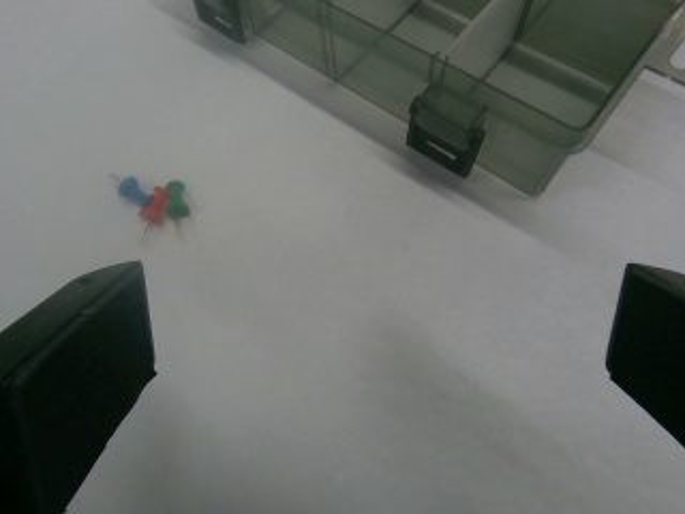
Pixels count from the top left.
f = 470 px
- excess range of point (9, 93) relative to the pins near (153, 200) (m): 0.030
- point (454, 56) camera range (m): 0.152
- depth at point (386, 225) (m): 0.171
- true distance the pins near (153, 200) to point (63, 95) (m): 0.079
- point (180, 448) depth estimate (m): 0.144
- camera-to-point (568, 303) distance (m): 0.156
- farther item, point (332, 354) vs point (63, 95): point (63, 95)
